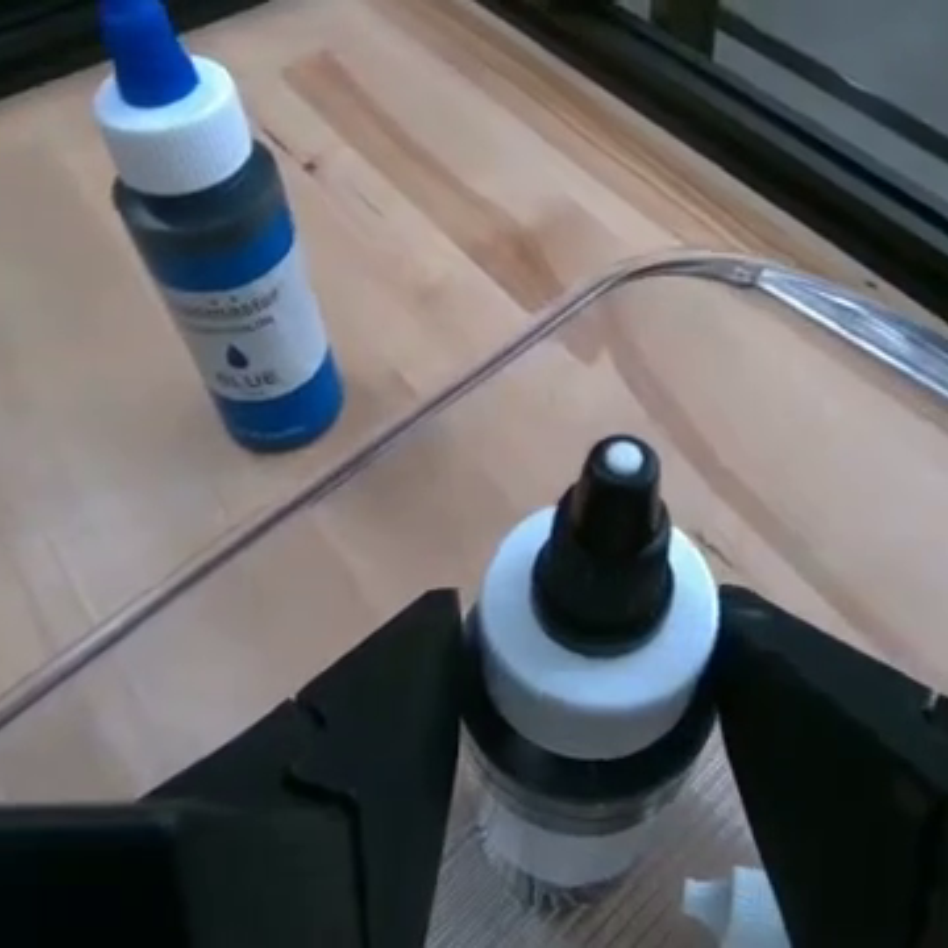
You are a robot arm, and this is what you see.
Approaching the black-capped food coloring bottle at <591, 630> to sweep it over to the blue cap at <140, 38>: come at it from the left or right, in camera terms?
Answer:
right
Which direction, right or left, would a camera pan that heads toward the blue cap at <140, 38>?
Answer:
left
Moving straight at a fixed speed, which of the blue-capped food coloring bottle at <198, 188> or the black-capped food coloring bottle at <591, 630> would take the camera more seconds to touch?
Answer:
the blue-capped food coloring bottle
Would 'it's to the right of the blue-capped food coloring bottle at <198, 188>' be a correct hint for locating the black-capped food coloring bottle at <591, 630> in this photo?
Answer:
yes
